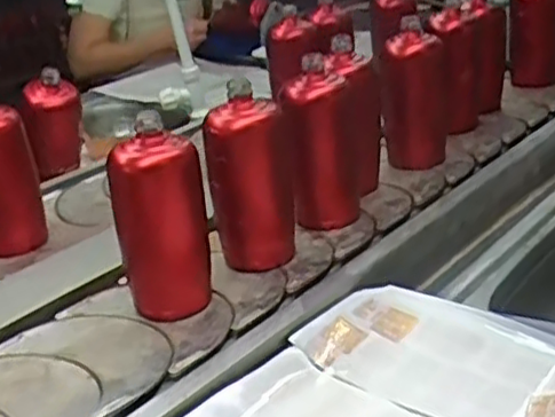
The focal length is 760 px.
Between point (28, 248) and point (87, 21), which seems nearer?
point (28, 248)

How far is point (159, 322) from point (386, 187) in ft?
1.28

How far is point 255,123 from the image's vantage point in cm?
77.5

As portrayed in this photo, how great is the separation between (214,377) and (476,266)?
32.7 centimetres

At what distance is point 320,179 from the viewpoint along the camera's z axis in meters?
0.86

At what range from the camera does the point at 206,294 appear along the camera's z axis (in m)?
0.74

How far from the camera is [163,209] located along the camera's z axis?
70.1 centimetres

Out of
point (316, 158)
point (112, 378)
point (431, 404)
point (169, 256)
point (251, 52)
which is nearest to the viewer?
point (431, 404)

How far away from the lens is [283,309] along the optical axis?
70.3 cm

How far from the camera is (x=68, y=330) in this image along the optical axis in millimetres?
719

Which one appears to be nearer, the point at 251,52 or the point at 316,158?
the point at 316,158

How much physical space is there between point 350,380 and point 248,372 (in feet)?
0.28

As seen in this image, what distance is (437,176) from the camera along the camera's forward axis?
958mm

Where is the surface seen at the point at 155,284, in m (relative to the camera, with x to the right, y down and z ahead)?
(-0.117, 0.073, 0.728)

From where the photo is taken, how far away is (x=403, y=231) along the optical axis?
80.7 cm

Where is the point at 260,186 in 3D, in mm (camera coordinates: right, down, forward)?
(-18, -23, 781)

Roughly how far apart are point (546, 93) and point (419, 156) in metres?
0.50

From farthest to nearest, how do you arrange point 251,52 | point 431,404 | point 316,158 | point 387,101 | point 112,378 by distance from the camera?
point 251,52 → point 387,101 → point 316,158 → point 112,378 → point 431,404

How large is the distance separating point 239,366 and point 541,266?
0.40 metres

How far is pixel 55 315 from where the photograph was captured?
29.73 inches

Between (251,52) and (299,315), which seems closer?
(299,315)

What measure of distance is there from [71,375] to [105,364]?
0.100 feet

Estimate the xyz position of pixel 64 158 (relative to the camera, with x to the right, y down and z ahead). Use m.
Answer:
(-0.318, -0.074, 1.141)
